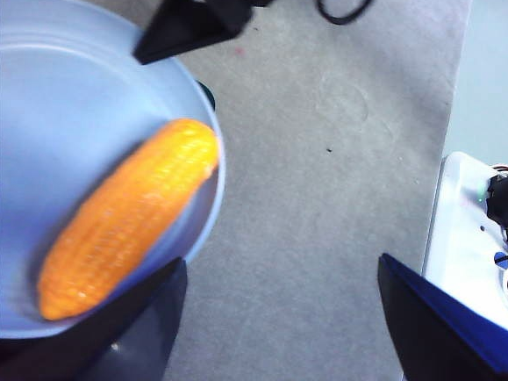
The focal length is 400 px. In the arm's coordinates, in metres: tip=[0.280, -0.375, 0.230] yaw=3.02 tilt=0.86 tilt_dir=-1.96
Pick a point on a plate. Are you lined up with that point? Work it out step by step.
Plate: at (48, 90)
Going straight down, the gripper lands at: (206, 328)
Error right in the image ≈ -0.125 m
Error up in the image ≈ 0.142 m
Image right, in the arm's axes = (cos(yaw), sin(yaw)) = (cos(3.02), sin(3.02)) = (-0.993, 0.121)
Image up, in the arm's axes = (-sin(yaw), cos(yaw)) = (-0.121, -0.993)
Move = error right × image right + error up × image up = -0.125 × (-0.993, 0.121) + 0.142 × (-0.121, -0.993) = (0.107, -0.156) m
Target = tip + move = (0.280, -0.375) + (0.107, -0.156) = (0.387, -0.531) m
Length of the move = √(0.107² + (-0.156)²) = 0.189 m
Lined up (within 0.02 m)? 0.189 ≥ 0.02, so no
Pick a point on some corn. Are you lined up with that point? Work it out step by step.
Corn: at (128, 214)
Going straight down, the gripper lands at: (206, 328)
Error right in the image ≈ -0.060 m
Error up in the image ≈ 0.054 m
Image right, in the arm's axes = (cos(yaw), sin(yaw)) = (cos(3.02), sin(3.02)) = (-0.993, 0.121)
Image up, in the arm's axes = (-sin(yaw), cos(yaw)) = (-0.121, -0.993)
Move = error right × image right + error up × image up = -0.060 × (-0.993, 0.121) + 0.054 × (-0.121, -0.993) = (0.053, -0.061) m
Target = tip + move = (0.280, -0.375) + (0.053, -0.061) = (0.333, -0.436) m
Length of the move = √(0.053² + (-0.061)²) = 0.081 m
Lined up (within 0.02 m)? 0.081 ≥ 0.02, so no
